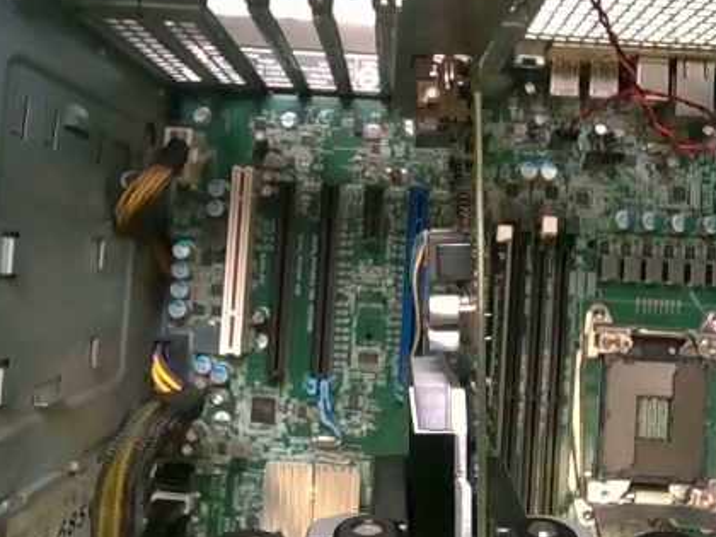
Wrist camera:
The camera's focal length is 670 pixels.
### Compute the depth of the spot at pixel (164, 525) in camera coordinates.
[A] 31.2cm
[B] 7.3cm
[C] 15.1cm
A

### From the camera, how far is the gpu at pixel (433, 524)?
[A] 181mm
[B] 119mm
B

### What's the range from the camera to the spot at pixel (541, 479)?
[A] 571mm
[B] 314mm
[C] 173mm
B

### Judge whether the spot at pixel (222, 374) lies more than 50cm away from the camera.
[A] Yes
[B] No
B

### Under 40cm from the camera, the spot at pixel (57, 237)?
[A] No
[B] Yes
B

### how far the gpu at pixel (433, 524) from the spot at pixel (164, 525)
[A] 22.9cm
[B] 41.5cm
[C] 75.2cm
A

